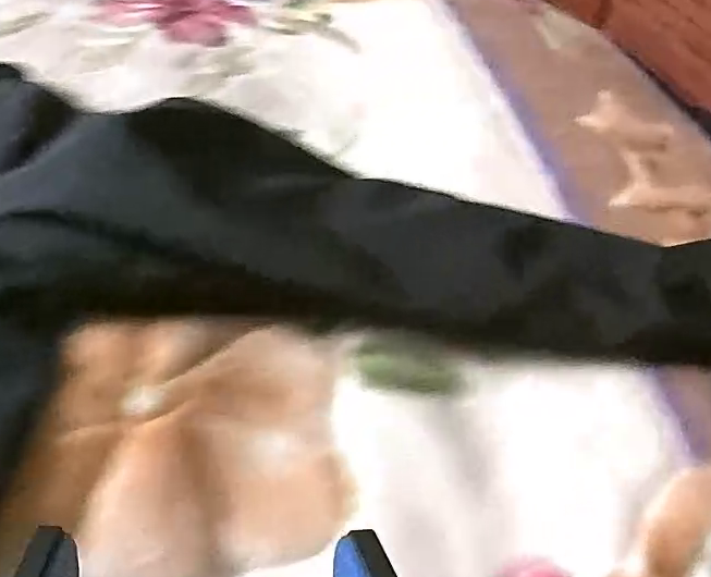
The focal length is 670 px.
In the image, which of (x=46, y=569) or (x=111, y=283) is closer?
(x=46, y=569)

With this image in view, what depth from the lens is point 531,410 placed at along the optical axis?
0.27 m

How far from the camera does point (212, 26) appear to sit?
20.03 inches

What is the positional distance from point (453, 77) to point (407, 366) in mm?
242

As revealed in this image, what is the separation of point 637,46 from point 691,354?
56.2 centimetres

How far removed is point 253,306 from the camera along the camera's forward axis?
11.10 inches

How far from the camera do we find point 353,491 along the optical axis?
238 mm

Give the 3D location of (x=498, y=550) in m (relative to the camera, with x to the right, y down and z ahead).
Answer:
(0.054, 0.091, 0.225)

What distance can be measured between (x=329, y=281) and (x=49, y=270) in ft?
0.38

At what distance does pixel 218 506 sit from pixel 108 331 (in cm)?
9.3

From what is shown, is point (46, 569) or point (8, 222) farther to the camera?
point (8, 222)

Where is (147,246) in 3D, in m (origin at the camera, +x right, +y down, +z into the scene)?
(-0.085, -0.018, 0.267)

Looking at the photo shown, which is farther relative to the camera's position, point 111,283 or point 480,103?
point 480,103

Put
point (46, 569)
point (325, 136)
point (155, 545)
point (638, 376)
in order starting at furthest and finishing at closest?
point (325, 136), point (638, 376), point (155, 545), point (46, 569)

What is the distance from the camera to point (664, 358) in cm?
29.8

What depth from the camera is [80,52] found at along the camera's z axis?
451 mm

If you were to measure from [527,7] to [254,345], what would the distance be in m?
0.42

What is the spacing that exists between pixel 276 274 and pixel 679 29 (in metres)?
0.62

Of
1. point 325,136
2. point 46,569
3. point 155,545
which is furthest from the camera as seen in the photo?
point 325,136

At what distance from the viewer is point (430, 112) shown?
42.1 cm

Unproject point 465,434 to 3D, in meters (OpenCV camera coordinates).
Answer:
(0.045, 0.057, 0.264)

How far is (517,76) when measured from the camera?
45.2 centimetres

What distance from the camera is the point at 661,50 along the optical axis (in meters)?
0.68
